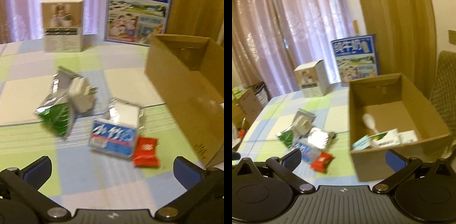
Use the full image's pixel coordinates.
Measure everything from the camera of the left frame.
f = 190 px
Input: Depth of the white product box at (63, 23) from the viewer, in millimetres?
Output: Approx. 536 millimetres.
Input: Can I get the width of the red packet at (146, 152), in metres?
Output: Approx. 0.040 metres.
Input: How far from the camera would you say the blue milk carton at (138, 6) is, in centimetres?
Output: Approx. 58.8 centimetres.
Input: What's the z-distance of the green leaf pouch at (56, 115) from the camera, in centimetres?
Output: Approx. 36.1 centimetres.
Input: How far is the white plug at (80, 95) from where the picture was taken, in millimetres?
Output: Approx. 383 millimetres.
